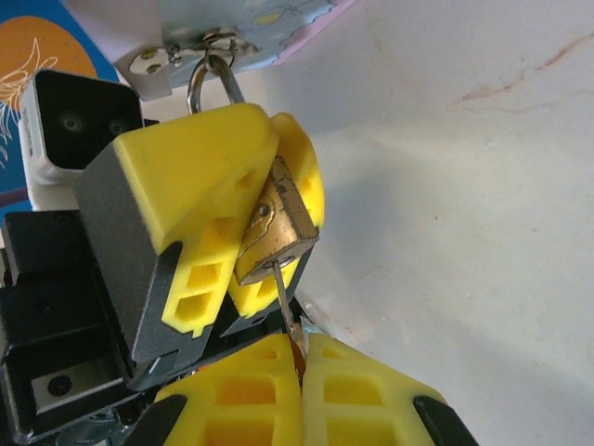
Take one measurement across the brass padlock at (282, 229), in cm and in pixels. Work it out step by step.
Actual span ≈ 1.8 cm
Edge pixels: (251, 217), (315, 242)
Apparent span = sqrt((315 - 251)^2 + (242 - 217)^2) = 69 px
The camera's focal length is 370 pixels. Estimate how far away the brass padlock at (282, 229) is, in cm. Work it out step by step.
Distance from the camera = focal length * actual span / apparent span = 370 * 1.8 / 69 = 9.7 cm
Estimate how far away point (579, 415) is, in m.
0.082
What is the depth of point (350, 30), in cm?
11.9
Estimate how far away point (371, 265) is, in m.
0.168
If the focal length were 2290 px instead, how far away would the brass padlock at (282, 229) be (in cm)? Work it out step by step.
Distance from the camera = focal length * actual span / apparent span = 2290 * 1.8 / 69 = 59.7 cm
